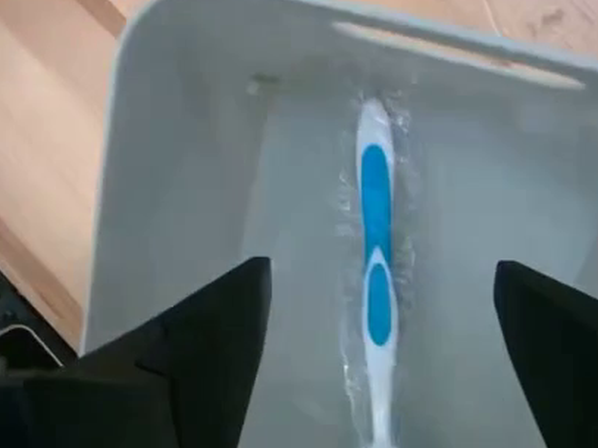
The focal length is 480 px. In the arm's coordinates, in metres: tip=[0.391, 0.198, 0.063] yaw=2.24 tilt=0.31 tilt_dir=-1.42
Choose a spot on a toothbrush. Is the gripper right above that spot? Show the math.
Toothbrush: at (375, 143)
Going straight down, the gripper lands at: (419, 210)
Gap right in the image ~ -0.016 m
Gap up in the image ~ 0.024 m
Image right, in the arm's axes = (cos(yaw), sin(yaw)) = (cos(2.24), sin(2.24)) = (-0.620, 0.784)
Image up, in the arm's axes = (-sin(yaw), cos(yaw)) = (-0.784, -0.620)
Move = gap right * image right + gap up * image up = -0.016 * (-0.620, 0.784) + 0.024 * (-0.784, -0.620) = (-0.009, -0.027) m
Target = tip + move = (0.391, 0.198) + (-0.009, -0.027) = (0.382, 0.171) m
Distance to move = sqrt((-0.009)**2 + (-0.027)**2) = 0.028 m
Lined up (within 0.02 m)? 0.028 >= 0.02, so no
